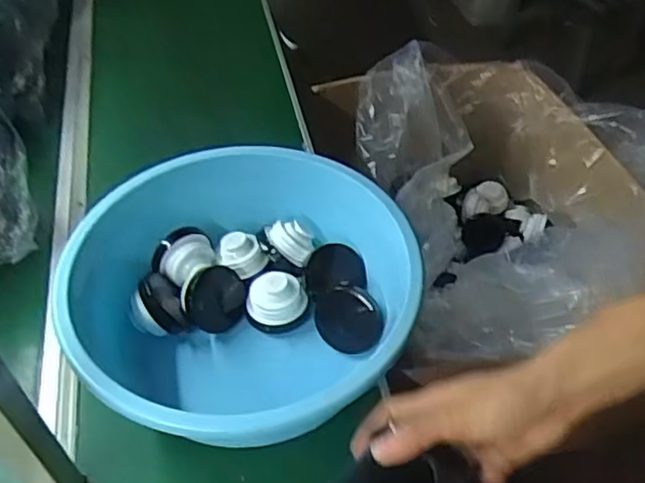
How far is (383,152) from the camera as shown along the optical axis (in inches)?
44.36

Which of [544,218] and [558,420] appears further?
[544,218]

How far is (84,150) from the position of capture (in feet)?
3.514

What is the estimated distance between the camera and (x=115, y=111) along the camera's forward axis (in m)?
1.229

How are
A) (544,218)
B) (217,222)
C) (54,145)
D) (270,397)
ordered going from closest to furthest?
(270,397) → (217,222) → (54,145) → (544,218)

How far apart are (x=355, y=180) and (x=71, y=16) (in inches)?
31.11

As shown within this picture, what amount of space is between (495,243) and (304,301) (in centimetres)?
57.1

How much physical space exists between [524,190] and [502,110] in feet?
0.504

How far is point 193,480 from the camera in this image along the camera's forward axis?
659 millimetres

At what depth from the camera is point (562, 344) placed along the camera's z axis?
0.447 m

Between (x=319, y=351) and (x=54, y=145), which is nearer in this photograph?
(x=319, y=351)

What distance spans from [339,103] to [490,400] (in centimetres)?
82.9

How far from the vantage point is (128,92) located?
120.5 cm

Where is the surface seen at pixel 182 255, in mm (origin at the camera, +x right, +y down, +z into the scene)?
(-162, 16, 771)

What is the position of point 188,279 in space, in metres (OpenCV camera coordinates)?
(-0.154, 0.043, 0.766)

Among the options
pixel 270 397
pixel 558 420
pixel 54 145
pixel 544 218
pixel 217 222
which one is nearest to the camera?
pixel 558 420

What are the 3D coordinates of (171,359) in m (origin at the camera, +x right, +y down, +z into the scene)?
(-0.170, 0.133, 0.748)

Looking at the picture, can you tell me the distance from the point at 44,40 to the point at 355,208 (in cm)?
63.4

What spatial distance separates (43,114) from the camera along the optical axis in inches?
41.01

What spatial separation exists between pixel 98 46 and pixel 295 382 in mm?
746

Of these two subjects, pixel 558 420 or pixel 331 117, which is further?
pixel 331 117

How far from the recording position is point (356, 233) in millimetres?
778

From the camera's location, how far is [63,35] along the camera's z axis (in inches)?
46.68
